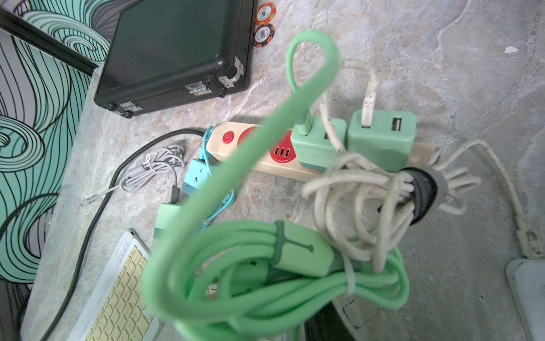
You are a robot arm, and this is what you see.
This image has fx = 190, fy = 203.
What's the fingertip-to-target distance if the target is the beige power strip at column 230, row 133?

That's about 180mm.

